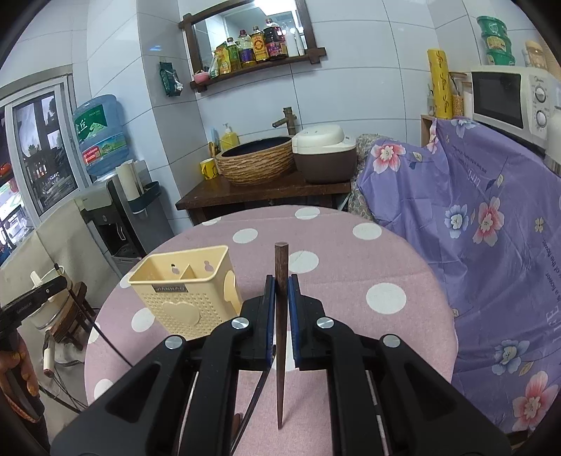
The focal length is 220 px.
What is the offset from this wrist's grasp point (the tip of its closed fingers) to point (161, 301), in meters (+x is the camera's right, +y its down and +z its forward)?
(-0.157, 0.061, 0.110)

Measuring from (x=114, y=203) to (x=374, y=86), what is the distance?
1389 millimetres

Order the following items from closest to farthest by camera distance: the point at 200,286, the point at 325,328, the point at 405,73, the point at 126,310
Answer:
the point at 325,328
the point at 200,286
the point at 126,310
the point at 405,73

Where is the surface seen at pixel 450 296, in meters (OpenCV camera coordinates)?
(0.591, 0.245, 0.550)

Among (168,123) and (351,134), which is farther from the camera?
(351,134)

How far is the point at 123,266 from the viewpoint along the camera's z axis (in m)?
0.967

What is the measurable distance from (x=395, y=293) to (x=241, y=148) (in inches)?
39.86

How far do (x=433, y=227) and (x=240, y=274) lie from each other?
64.3cm

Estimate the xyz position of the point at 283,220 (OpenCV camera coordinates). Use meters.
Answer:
(0.006, -0.017, 0.605)

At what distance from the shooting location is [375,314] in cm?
30.1

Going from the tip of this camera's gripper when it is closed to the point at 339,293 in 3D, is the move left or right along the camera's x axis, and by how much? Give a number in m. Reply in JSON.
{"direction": "right", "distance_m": 0.101}

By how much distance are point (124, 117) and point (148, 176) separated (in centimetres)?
36.3

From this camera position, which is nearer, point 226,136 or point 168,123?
point 168,123

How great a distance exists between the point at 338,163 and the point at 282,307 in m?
0.666

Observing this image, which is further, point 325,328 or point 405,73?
point 405,73

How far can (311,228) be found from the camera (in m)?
0.543

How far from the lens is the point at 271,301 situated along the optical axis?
0.317 feet

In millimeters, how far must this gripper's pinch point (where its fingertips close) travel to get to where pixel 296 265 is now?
317

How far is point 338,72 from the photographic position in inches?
34.77

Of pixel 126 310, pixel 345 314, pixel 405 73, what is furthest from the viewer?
pixel 405 73

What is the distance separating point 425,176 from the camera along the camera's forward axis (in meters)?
0.642

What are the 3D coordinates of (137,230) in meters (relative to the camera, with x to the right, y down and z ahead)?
(-0.694, 0.019, 0.875)

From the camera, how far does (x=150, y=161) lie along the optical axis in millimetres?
915

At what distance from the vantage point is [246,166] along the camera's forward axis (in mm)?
823

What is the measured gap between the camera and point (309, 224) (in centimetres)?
56.3

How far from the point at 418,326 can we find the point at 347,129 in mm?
1058

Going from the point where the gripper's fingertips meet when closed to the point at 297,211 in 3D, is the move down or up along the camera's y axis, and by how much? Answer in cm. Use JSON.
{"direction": "up", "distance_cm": 8.0}
